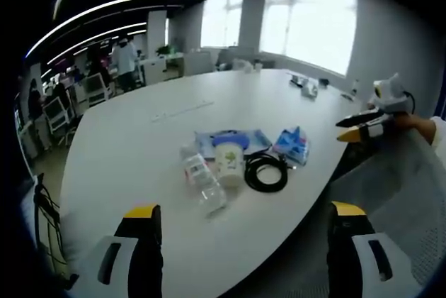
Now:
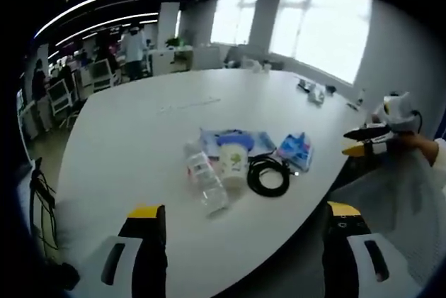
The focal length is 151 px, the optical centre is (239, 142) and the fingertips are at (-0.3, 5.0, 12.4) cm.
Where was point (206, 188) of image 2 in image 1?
[204, 188]
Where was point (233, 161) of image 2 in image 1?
[229, 159]
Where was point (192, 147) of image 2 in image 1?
[188, 150]
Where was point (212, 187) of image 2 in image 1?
[209, 187]
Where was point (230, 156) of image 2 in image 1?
[225, 154]
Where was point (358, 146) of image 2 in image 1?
[353, 130]
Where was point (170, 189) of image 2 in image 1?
[168, 192]
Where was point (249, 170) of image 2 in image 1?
[246, 168]
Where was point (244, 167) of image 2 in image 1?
[240, 165]
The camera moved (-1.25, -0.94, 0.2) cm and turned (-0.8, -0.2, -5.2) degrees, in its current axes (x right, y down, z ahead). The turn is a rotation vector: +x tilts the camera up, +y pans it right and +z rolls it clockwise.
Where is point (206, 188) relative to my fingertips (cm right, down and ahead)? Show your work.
Match in image 1: (204, 188)
Lens distortion: small
Corrected for the turn = (204, 188) rotated by (0.8, 0.2, 5.2) degrees = (201, 182)
Disparity in y = 182 - 188 = -6 px, too small to triangulate
Depth: about 27.3 cm
Right of the camera: about -6.3 cm
Down from the camera: about 8.6 cm
Offset = (right, down, depth) - fingertips = (-6.3, 8.6, 27.3) - (-0.3, 5.0, 12.4) = (-6.0, 3.6, 14.9) cm
Would the fingertips close on that exact spot? no
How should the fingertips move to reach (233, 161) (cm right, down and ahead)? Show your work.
Match in image 1: (229, 159)
Lens distortion: small
Corrected for the turn = (229, 159) rotated by (0.8, 0.2, 5.2) degrees = (228, 156)
Disparity in x = 228 - 233 = -5 px, too small to triangulate
Depth: about 31.0 cm
Right of the camera = (x - centre x) * depth / focal length = (233 - 239) * 31.0 / 151 = -1.2 cm
Down from the camera = (y - centre y) * depth / focal length = (161 - 142) * 31.0 / 151 = 3.9 cm
Offset = (right, down, depth) - fingertips = (-1.2, 3.9, 31.0) - (-0.3, 5.0, 12.4) = (-0.9, -1.1, 18.6) cm
Would the fingertips close on that exact spot? no
